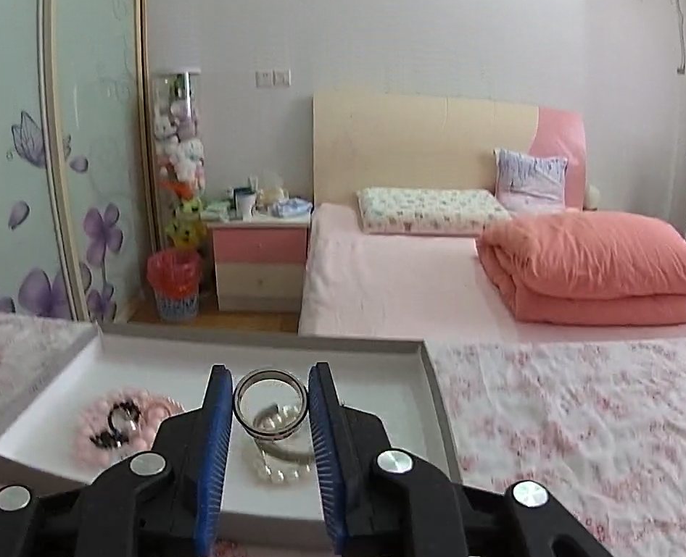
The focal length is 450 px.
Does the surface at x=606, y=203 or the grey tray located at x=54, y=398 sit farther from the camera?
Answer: the surface at x=606, y=203
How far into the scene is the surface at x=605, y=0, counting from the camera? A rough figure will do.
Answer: 1.9 metres
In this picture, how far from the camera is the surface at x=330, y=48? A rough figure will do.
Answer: 2.0 metres
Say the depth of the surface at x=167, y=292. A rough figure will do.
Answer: 2.0 metres
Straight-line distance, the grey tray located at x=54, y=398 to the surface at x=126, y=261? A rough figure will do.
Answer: 1.9 metres
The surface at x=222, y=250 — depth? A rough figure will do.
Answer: 2.0 metres
